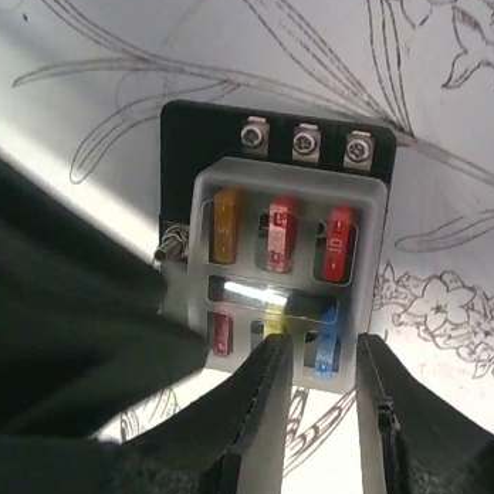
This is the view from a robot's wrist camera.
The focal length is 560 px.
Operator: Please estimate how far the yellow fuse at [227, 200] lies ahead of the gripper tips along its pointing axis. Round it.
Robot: 3 centimetres
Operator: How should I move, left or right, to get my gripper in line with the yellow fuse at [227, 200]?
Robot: Left
